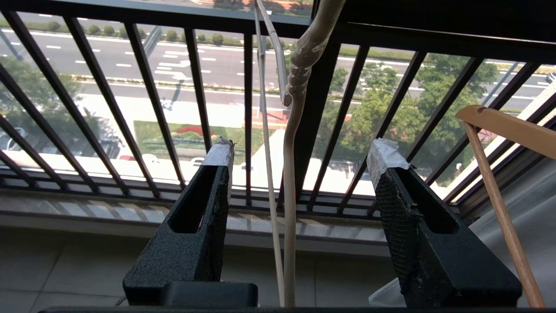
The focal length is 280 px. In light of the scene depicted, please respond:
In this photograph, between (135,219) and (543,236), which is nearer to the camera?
(543,236)

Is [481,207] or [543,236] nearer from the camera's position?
[543,236]

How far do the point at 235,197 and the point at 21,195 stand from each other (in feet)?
3.12

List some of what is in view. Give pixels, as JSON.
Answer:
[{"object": "wooden hanger", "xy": [500, 125]}]

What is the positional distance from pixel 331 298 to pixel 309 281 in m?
0.12

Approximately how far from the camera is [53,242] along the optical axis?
4.512 feet

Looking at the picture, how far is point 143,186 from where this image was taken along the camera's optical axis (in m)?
1.15

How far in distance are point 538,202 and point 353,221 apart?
0.81 meters

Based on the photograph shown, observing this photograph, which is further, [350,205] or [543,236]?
[350,205]

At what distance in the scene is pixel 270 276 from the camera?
1.29 meters

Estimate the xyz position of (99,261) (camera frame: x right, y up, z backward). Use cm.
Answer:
(-87.3, -50.5, -134.2)

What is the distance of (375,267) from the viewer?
132.1cm

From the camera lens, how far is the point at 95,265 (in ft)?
4.36

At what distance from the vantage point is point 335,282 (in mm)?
1283

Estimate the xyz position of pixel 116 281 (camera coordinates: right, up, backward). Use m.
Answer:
(-0.760, -0.581, -1.290)

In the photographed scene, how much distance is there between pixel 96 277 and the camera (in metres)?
1.30

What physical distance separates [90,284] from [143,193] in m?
0.56

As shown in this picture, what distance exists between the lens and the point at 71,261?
1.33 meters
